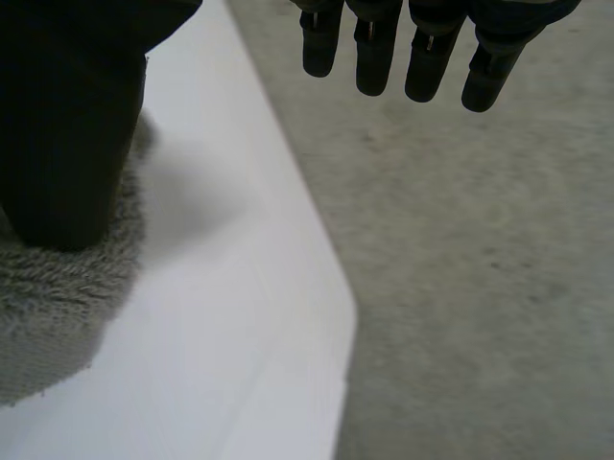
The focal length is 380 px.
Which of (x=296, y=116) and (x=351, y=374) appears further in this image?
(x=351, y=374)

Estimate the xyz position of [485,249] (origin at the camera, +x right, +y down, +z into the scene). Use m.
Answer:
(0.254, 0.032, 0.524)

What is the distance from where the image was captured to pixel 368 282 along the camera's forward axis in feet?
1.91

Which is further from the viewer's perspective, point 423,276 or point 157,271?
point 423,276

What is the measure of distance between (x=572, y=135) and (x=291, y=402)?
17.71 inches

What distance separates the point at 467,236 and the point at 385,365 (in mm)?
254

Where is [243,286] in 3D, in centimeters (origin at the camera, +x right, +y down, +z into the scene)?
(-4.7, 4.6, 29.7)

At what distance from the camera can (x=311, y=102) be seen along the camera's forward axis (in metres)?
0.52

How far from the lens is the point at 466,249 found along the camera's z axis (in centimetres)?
53.1

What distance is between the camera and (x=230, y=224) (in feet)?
1.02

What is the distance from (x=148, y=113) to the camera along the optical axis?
25.8cm

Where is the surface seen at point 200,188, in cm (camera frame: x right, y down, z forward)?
(-7.8, -3.0, 28.9)

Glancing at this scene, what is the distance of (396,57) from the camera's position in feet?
1.56

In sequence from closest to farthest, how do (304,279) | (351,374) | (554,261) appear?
1. (304,279)
2. (554,261)
3. (351,374)

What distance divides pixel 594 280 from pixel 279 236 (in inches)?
17.00

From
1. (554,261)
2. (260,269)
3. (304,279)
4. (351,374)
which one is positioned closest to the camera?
(260,269)

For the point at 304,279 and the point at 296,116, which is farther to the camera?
the point at 296,116

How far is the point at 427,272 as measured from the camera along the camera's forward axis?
0.56 m

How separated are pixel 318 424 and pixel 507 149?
15.60 inches

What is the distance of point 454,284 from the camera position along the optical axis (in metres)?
0.55

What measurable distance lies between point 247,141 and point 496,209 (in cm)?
34.1

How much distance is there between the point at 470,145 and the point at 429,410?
1.432 feet

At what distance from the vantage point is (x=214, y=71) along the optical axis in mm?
388
